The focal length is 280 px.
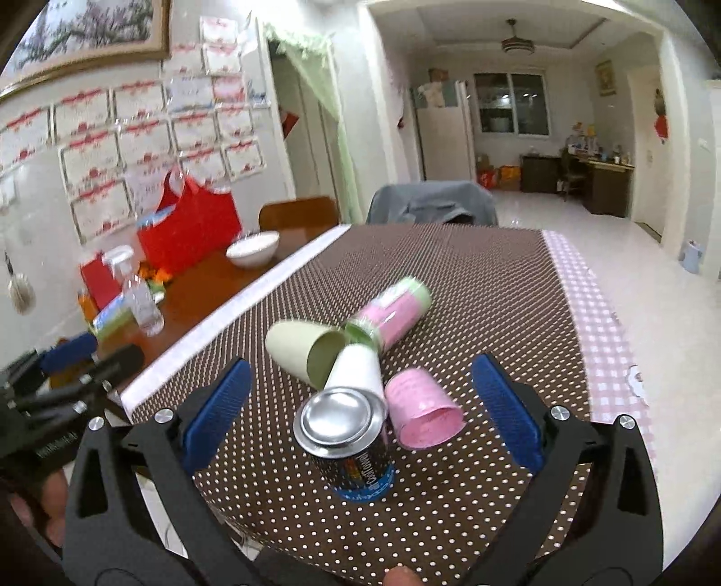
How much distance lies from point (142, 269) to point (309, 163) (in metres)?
1.90

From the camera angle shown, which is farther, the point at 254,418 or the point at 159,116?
the point at 159,116

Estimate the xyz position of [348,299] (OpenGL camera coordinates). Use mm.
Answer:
(-24, -38, -512)

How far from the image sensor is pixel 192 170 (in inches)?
40.09

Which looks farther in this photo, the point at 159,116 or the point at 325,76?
the point at 325,76

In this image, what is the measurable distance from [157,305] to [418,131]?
3.69m

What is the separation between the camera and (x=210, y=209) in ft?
3.04

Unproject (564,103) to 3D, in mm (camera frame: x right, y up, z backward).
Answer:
(3394, 2937, -2998)

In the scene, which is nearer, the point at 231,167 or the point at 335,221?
the point at 335,221

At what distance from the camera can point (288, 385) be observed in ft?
1.12

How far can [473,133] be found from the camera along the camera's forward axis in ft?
13.24

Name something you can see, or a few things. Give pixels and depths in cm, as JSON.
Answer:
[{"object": "white cup", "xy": [356, 370], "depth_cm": 27.5}, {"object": "pink cup", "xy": [422, 415], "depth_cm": 21.8}, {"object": "pale green cup", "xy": [300, 359], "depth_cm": 29.9}, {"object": "can", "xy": [349, 444], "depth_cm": 15.4}, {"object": "dotted cloth", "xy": [473, 280], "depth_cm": 49.6}]

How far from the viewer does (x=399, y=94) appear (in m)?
2.51

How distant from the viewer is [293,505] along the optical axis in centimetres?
19.3

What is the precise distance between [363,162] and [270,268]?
6.284ft

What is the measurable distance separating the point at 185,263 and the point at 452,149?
3.49 metres

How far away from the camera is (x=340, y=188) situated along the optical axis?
245.1 cm

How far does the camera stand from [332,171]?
238.2cm
